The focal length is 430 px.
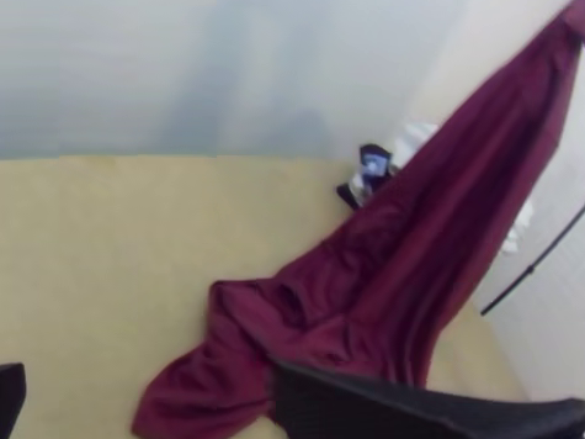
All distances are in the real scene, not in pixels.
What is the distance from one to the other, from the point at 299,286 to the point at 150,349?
19.3cm

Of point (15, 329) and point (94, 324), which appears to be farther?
point (94, 324)

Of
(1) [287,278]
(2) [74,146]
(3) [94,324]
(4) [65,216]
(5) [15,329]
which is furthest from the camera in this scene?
(2) [74,146]

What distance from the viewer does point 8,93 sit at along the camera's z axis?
18.18 inches

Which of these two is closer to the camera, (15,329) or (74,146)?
(15,329)

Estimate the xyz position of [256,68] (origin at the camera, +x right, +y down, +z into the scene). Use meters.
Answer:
(-0.051, -0.273, 0.742)

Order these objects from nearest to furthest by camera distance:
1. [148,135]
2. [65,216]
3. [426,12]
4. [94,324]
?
[94,324] → [65,216] → [148,135] → [426,12]

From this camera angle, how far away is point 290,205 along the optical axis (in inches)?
25.89

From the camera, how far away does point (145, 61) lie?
0.584 meters

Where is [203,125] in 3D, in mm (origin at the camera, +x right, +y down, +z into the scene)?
(-155, -174, 758)

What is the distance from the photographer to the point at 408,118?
123.7cm

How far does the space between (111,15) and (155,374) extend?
0.463 m

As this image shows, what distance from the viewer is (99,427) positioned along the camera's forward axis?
0.868 feet

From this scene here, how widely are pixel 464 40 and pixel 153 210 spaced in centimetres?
109.2

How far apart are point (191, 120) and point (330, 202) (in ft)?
0.926

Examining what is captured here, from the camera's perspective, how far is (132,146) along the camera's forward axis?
68.1cm

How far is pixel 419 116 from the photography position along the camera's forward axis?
1.268m

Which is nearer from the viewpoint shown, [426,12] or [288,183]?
[288,183]

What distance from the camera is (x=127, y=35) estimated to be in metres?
0.532

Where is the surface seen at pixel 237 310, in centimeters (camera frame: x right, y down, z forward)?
(-5.3, 8.8, 40.6)

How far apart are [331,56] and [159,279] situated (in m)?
0.631

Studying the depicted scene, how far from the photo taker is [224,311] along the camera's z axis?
39.9 centimetres

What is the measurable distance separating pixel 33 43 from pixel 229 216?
348 millimetres
